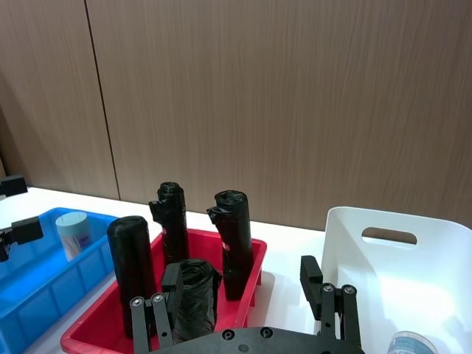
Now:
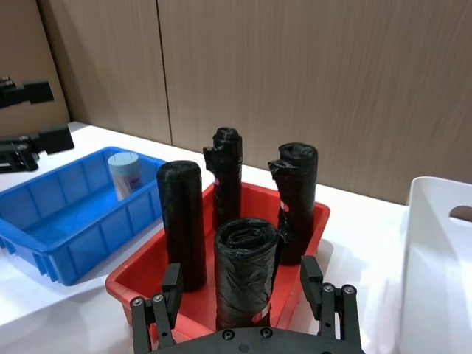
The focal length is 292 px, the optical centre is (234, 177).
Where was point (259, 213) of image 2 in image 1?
[206, 255]
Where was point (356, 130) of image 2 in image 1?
[284, 172]
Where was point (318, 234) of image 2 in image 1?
[258, 267]
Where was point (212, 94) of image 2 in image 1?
[155, 149]
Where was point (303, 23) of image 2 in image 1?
[228, 89]
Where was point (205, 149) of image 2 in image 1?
[151, 203]
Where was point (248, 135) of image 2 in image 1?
[192, 184]
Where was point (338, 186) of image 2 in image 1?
[277, 222]
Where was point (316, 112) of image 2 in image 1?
[248, 160]
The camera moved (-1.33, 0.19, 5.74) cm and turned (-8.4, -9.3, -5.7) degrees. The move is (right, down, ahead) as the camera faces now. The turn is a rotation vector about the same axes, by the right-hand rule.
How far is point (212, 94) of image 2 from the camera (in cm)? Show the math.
Match in image 1: (155, 149)
Lens distortion: small
Corrected for the turn = (155, 149) rotated by (8.4, 9.3, 5.7) degrees = (208, 101)
Shift in y = 101 - 94 = 7 px, too small to triangulate
Depth by eye ≈ 61.9 cm
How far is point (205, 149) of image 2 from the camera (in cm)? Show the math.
Match in image 1: (151, 203)
Lens distortion: small
Corrected for the turn = (151, 203) rotated by (8.4, 9.3, 5.7) degrees = (200, 154)
Shift in x = 200 - 205 = -5 px, too small to triangulate
Depth by eye ≈ 38.4 cm
